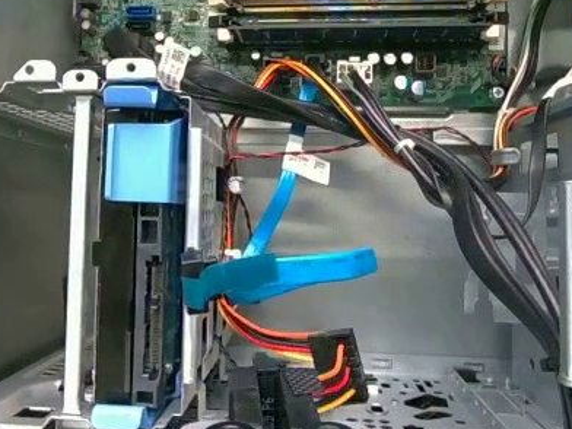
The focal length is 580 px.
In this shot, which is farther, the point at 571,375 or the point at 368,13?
the point at 368,13

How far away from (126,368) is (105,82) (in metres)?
0.096

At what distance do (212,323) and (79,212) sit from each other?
0.077 m

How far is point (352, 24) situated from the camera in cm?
30.0

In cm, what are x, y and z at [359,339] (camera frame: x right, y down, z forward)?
(4.2, 7.1, 34.5)

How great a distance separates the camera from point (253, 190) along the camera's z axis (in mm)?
342

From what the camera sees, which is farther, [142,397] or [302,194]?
[302,194]

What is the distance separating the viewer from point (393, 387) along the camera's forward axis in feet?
1.034

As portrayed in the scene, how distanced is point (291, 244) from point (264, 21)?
129mm

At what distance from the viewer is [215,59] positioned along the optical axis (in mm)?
327

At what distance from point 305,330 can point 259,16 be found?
182 mm

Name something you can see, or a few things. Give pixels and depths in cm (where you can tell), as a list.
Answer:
- disk (153, 311): 19.4 cm
- black power plug (331, 346): 19.7 cm
- blue data cable (279, 269)

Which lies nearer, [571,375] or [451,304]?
[571,375]

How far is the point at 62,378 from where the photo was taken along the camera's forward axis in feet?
0.779

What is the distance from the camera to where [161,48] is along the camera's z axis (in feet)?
1.040

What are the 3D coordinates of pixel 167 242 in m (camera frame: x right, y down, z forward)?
(-0.041, 0.010, 0.197)

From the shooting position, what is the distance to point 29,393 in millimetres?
216

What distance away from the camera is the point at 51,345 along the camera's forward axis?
0.309 metres
